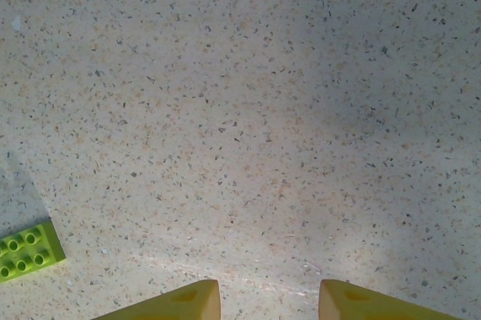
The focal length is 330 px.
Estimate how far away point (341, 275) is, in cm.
21.2
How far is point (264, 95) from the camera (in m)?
0.209
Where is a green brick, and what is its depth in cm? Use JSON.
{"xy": [26, 253], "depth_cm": 24.0}
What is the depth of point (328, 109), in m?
0.203
